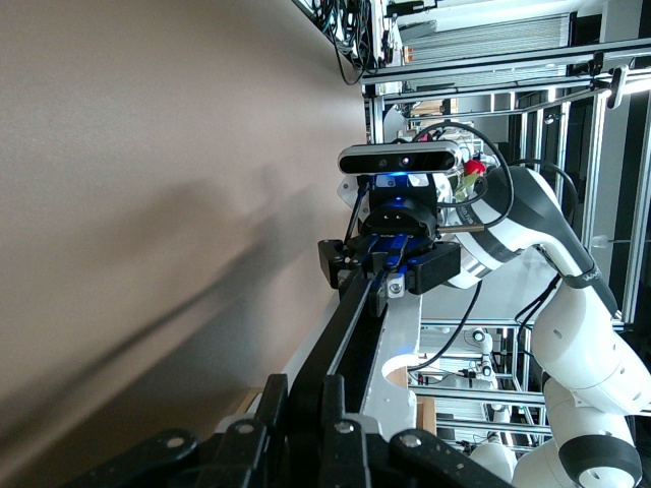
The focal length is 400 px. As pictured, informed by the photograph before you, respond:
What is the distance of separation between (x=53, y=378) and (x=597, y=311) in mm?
533

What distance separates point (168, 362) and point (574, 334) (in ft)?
1.467

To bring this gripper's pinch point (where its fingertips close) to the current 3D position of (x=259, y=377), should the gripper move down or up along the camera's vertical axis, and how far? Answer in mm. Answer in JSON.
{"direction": "down", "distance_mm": 96}

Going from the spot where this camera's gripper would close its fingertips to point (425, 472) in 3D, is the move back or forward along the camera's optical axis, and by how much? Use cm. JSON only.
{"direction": "back", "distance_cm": 6.6}

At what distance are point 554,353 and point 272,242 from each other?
38.0 cm

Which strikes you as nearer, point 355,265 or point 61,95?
point 61,95

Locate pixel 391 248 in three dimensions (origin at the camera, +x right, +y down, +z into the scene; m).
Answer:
(0.053, 0.000, 0.333)

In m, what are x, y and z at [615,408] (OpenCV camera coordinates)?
(0.352, 0.196, 0.479)

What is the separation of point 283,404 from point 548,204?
41.1 centimetres

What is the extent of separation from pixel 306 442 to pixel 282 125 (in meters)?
0.503

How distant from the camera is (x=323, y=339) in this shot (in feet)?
0.663

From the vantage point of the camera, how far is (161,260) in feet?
1.004

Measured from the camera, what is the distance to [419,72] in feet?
4.134

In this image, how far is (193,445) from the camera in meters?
0.113

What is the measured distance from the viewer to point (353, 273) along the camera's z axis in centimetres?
30.9

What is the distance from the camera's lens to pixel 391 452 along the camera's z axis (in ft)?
0.358

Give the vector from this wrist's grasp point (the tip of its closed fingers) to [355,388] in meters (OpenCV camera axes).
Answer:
(0.025, 0.014, 0.048)

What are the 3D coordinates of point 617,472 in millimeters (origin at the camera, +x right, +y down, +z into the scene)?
(328, 254, 445)

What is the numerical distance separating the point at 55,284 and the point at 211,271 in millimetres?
165

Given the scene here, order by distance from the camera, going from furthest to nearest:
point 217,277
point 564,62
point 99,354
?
1. point 564,62
2. point 217,277
3. point 99,354

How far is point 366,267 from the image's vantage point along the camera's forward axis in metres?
0.324

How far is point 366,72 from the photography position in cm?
126.4

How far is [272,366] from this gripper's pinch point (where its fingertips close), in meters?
0.374

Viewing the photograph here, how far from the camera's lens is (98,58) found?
25.0 cm

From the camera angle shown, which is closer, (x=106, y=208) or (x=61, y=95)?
(x=61, y=95)

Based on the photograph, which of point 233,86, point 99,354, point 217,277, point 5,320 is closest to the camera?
point 5,320

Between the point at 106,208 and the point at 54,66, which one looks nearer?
the point at 54,66
